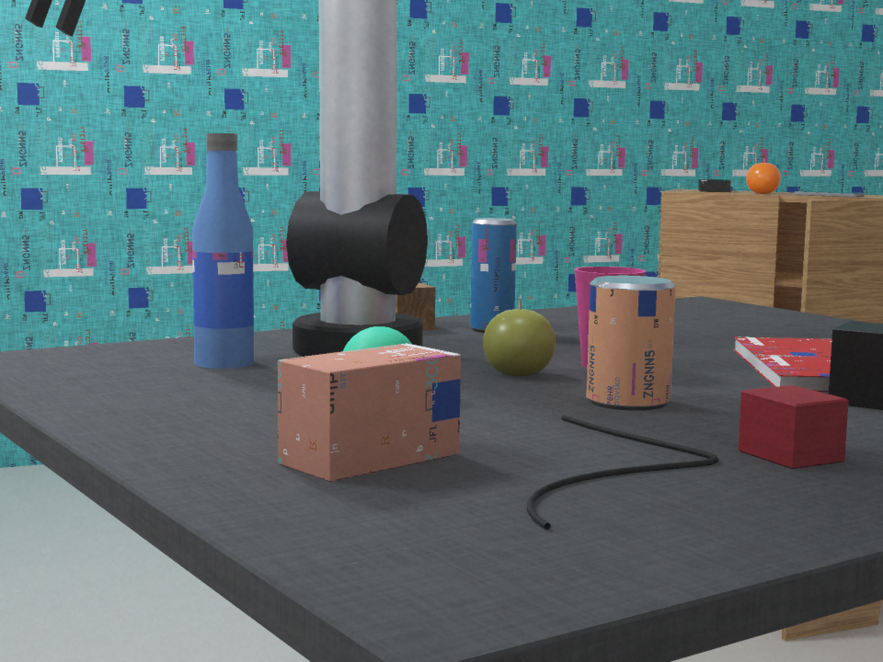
Judging by depth only, is the point at column 350, row 231 nearer to the viewer than the point at column 801, row 527?
A: Yes B: No
Answer: B
Judging by depth only, is the block at column 793, row 426 nearer to the viewer than the can at column 630, row 342?
A: Yes B: No
Answer: A
Judging by depth only, is the point at column 324, row 383 nearer to the viewer than the point at column 774, row 253?
A: Yes B: No
Answer: A
Judging by depth only, is the point at column 594, row 555 nearer to the viewer than the point at column 782, row 477?
A: Yes B: No
Answer: A
